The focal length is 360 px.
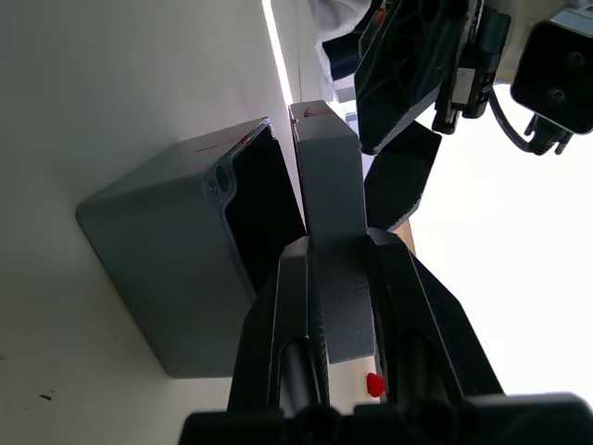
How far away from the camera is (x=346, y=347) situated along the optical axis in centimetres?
10.9

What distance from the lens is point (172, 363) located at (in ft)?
0.405

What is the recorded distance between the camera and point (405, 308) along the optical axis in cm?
6.6

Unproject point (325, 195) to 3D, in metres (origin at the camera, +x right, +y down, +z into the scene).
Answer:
(0.007, -0.007, 0.091)

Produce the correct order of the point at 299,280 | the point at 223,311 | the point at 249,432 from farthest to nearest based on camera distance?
the point at 223,311
the point at 299,280
the point at 249,432

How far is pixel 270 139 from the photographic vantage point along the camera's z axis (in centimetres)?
16.3

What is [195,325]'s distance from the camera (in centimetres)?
11.4

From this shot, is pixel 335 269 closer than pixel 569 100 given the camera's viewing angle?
Yes

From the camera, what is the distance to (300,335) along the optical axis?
64 mm

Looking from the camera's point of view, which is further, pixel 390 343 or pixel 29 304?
pixel 29 304

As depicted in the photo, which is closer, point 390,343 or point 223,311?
point 390,343

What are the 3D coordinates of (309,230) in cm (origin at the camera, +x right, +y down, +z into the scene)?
(0.3, 0.2, 9.5)

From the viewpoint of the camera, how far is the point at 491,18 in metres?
0.137

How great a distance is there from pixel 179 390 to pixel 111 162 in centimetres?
9.0

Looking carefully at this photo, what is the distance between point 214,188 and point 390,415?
6.8cm

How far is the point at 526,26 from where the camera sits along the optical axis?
14.4cm

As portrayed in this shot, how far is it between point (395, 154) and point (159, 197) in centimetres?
11.4

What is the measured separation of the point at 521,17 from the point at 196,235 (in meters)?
0.153

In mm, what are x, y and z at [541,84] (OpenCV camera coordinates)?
(100, -56, 145)

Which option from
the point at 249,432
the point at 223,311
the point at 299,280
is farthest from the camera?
the point at 223,311

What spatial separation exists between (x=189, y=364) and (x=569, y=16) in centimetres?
19.2

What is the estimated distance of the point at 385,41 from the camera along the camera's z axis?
0.110 meters

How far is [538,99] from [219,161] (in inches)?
5.29
